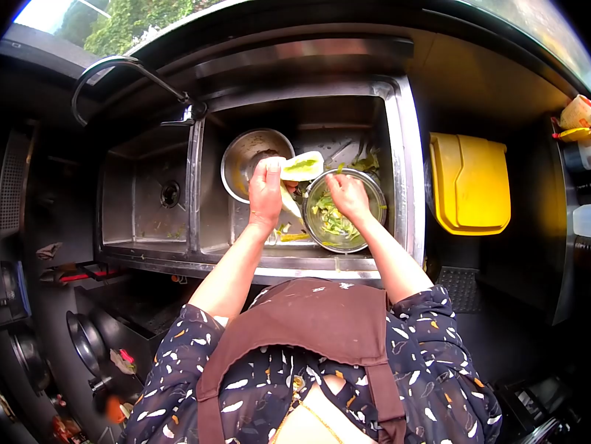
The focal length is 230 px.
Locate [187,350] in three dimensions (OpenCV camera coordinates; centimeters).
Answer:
(-13.7, 16.1, 23.0)

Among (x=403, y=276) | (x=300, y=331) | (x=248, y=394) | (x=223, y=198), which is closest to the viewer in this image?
(x=248, y=394)

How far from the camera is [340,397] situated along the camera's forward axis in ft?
0.508

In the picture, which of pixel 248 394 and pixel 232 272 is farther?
pixel 232 272

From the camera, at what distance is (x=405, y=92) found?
471 millimetres

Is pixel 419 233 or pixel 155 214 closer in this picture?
pixel 419 233

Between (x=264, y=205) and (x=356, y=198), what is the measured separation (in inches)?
7.01

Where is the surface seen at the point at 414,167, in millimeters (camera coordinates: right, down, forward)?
(281, -132, 476)

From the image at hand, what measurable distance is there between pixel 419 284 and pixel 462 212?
0.547 metres

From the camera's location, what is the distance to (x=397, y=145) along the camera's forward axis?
491 mm

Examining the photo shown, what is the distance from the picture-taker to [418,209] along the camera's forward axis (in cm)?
47.1

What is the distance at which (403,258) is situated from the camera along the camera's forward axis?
1.134ft

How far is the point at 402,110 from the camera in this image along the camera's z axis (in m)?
0.478

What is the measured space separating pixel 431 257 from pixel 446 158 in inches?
21.19

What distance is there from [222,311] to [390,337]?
0.244 m

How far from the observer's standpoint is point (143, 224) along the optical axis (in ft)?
2.926

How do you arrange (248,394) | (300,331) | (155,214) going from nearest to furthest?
(248,394) → (300,331) → (155,214)

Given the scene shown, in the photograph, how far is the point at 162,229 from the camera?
0.859 metres

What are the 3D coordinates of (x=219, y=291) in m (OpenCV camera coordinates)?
(-0.116, 0.104, 0.320)

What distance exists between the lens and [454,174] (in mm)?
657

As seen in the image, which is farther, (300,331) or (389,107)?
(389,107)

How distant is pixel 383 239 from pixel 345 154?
1.365 feet

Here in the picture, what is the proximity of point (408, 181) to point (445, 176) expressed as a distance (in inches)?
13.14
